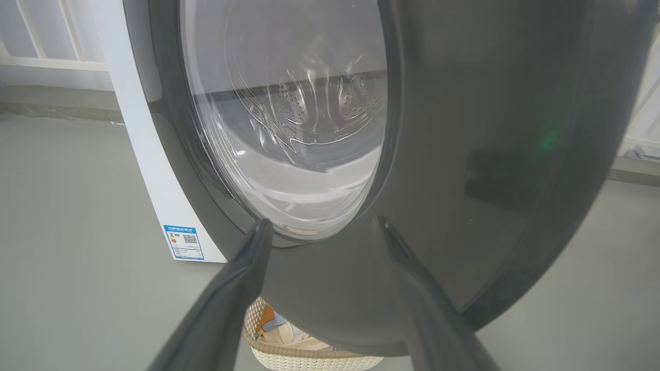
Along the viewing direction, how far away is point (124, 338)? Round it. Reply in plain English.

44cm, roughly.

What depth would a depth sensor at the camera report for point (566, 297)? Round it. Reply in plain English.

Looks like 65cm.

Determine whether point (581, 274) is positioned farther from the camera than point (89, 121). Write 1 for yes and 0 for no.

0

camera to point (208, 269) longer than camera to point (96, 101)? Write 1 for yes and 0 for no.

0

please estimate depth for point (151, 243)
Round it. Reply in plain English.

62cm from the camera.

